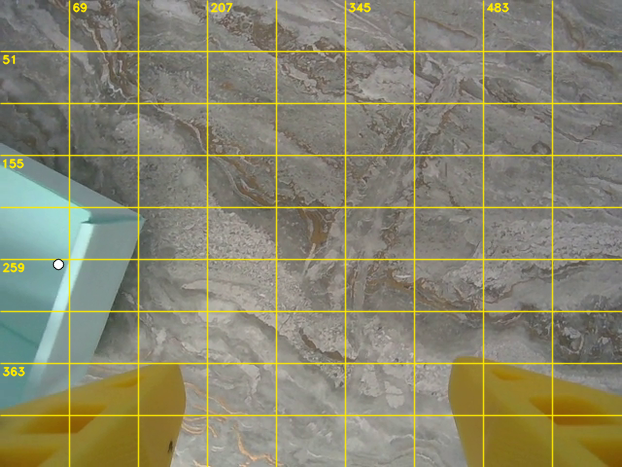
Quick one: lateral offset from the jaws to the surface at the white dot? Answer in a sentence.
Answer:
The sideways correction needed to align the end effector with the surface at the white dot is 16.1 cm left.
